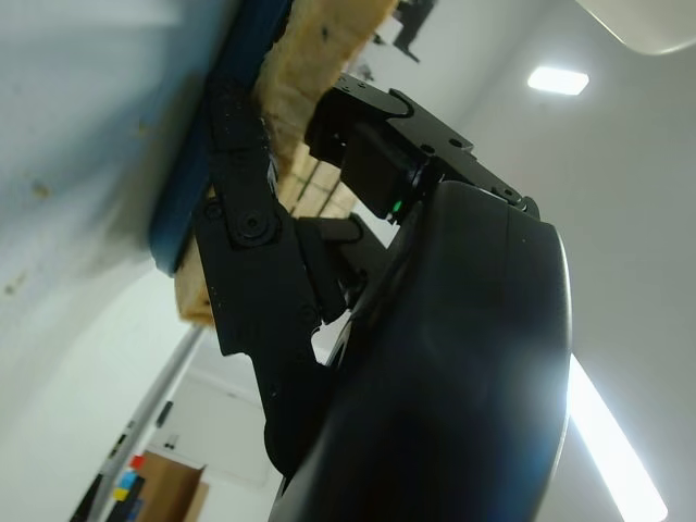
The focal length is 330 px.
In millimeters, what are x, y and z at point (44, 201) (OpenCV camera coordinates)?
(-58, -11, 63)

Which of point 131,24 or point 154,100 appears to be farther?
point 154,100

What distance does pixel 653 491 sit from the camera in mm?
1630

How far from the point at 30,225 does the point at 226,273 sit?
38 mm

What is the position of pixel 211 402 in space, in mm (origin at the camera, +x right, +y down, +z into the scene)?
(-1413, 1618, 3637)

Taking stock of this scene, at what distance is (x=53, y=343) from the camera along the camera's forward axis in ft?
0.34

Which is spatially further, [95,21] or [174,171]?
[174,171]

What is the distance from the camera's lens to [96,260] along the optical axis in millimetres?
98

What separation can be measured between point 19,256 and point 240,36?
81 mm

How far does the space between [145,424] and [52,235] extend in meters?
1.44

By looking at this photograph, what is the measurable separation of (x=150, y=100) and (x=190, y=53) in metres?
0.02

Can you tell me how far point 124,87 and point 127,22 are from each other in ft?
0.04

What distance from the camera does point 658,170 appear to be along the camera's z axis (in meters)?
1.95

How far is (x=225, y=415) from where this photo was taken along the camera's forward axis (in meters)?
3.64

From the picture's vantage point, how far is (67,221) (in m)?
0.07

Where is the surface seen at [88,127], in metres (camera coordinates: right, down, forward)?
(-0.049, -0.026, 0.064)

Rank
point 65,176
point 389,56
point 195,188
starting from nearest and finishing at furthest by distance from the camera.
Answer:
1. point 65,176
2. point 195,188
3. point 389,56

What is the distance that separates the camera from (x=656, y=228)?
74.69 inches

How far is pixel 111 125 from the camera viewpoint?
0.07 meters

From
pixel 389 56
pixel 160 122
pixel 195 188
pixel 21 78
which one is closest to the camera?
pixel 21 78

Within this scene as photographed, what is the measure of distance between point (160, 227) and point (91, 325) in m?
0.05

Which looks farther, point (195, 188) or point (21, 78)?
point (195, 188)

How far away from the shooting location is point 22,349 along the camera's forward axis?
86 mm
